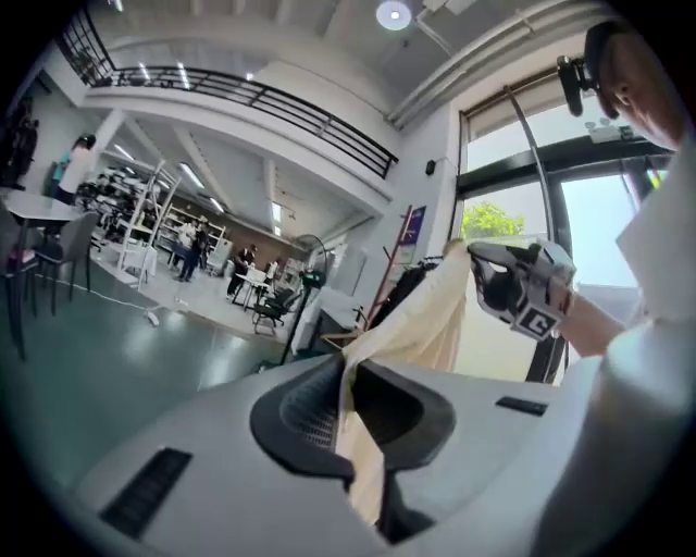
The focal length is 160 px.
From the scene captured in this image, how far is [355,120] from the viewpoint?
2425mm

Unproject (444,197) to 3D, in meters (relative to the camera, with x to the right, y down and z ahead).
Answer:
(1.014, -0.783, 1.474)

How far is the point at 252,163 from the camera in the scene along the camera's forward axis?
2.468 metres

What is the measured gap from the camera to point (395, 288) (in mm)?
1068

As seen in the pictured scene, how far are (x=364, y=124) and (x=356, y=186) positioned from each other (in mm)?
1643

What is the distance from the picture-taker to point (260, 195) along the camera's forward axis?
359.9 cm

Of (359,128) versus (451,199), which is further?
(359,128)

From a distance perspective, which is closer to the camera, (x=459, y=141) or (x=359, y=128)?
(x=459, y=141)

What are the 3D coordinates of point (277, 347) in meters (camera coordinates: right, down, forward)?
(-0.968, 1.059, 2.098)

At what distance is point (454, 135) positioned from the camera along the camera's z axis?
1618 millimetres

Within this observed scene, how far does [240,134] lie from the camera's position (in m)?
1.557

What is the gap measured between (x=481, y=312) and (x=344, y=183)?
2202 mm

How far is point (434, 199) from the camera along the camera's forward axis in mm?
1492

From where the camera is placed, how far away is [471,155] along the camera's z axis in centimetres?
160.0

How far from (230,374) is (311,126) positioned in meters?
3.368

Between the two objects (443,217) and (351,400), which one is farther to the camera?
(443,217)

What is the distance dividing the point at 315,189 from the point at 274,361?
2897 mm
